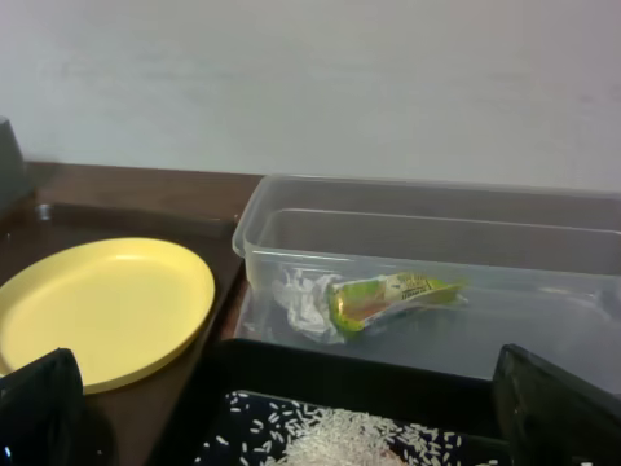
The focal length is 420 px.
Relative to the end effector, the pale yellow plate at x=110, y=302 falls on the left.
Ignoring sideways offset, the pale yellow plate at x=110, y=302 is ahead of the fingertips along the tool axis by 9.2 in.
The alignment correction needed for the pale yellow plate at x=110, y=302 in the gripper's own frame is 5.8 in to the left and 5.4 in down.
